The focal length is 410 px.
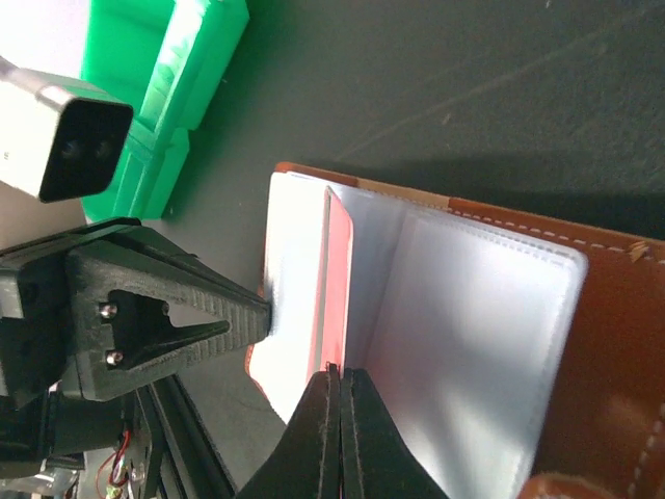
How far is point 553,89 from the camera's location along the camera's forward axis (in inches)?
3.64

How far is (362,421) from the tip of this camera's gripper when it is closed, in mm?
29

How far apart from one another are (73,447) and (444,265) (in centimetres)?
37.9

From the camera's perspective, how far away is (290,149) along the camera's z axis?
19.5 cm

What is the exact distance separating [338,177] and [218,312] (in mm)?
73

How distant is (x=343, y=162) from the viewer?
0.158 meters

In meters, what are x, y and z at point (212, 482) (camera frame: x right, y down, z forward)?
(-0.070, 0.141, 0.244)

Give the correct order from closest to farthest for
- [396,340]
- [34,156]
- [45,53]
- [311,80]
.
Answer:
[396,340], [34,156], [311,80], [45,53]

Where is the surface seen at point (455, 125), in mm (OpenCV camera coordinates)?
(36, -35, 115)

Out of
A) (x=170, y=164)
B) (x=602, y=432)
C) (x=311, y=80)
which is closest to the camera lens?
(x=602, y=432)

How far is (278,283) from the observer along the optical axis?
166 millimetres

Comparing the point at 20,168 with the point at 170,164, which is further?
the point at 170,164

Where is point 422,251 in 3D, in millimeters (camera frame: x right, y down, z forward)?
(24, 0, 103)

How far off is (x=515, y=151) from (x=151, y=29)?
0.365m

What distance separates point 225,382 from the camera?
0.754 ft

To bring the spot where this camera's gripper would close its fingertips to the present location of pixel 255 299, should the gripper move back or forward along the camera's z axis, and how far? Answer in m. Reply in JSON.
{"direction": "forward", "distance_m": 0.075}

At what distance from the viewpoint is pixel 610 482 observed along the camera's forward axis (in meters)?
0.074

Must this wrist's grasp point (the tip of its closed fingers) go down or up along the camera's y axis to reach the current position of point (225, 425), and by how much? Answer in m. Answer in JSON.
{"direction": "down", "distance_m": 0.064}

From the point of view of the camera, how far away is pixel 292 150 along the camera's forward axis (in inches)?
7.58

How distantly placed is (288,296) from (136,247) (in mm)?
73

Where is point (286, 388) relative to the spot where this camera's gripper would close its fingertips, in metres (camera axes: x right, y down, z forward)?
(-0.019, 0.019, 0.059)

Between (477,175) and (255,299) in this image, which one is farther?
(255,299)

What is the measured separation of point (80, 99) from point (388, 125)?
110 mm

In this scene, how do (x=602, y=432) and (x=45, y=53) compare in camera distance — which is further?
(x=45, y=53)

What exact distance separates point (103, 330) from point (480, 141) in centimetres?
15.5

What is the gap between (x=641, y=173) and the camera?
77mm

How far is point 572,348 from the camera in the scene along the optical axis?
0.082 m
